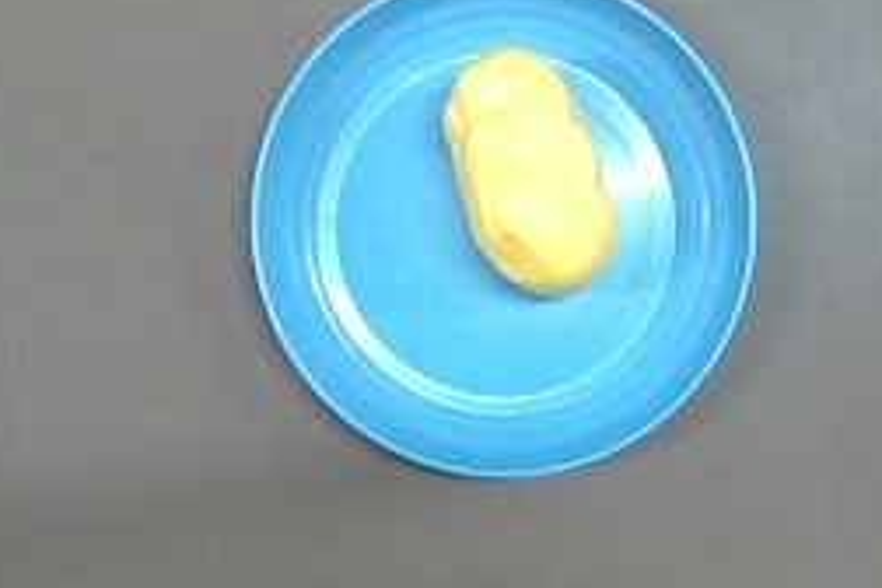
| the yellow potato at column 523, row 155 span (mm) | 94 |
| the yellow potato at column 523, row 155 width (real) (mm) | 52 |
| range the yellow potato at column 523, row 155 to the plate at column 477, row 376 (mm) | 95 |
